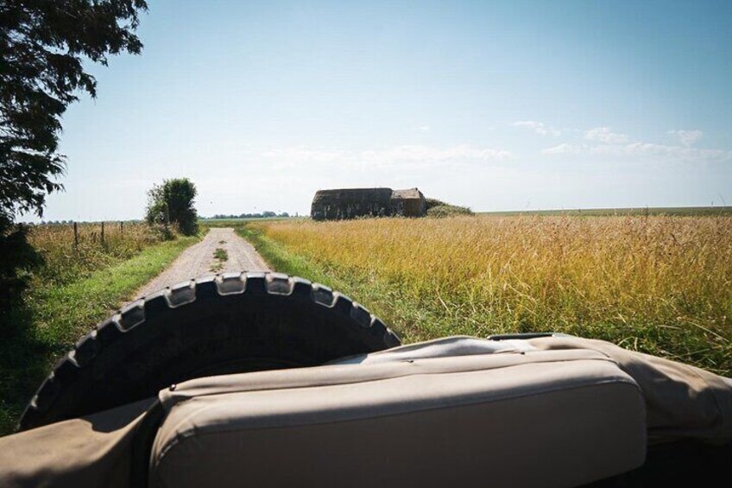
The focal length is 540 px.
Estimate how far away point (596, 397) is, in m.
1.003
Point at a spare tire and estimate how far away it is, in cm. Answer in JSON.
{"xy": [204, 340], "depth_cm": 110.7}
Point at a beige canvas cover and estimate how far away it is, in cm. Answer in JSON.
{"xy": [406, 426], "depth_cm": 95.3}
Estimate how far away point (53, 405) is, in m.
1.058
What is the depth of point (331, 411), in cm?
93.9
